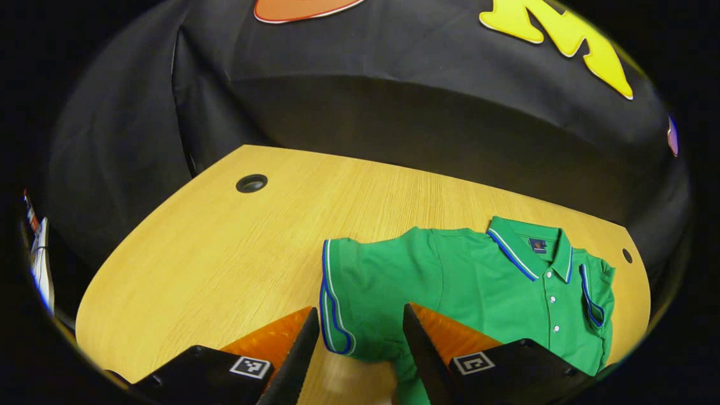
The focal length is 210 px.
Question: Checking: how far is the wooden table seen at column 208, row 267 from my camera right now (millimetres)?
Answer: It's roughly 168mm from the lens.

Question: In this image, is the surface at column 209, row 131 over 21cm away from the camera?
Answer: Yes.

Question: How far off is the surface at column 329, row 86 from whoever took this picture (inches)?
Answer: Approximately 9.8in.

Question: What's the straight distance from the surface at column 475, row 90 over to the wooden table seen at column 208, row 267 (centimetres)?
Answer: My estimate is 40.3cm.

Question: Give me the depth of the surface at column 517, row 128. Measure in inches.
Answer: I'd say 8.4in.

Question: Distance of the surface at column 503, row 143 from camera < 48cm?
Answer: Yes.

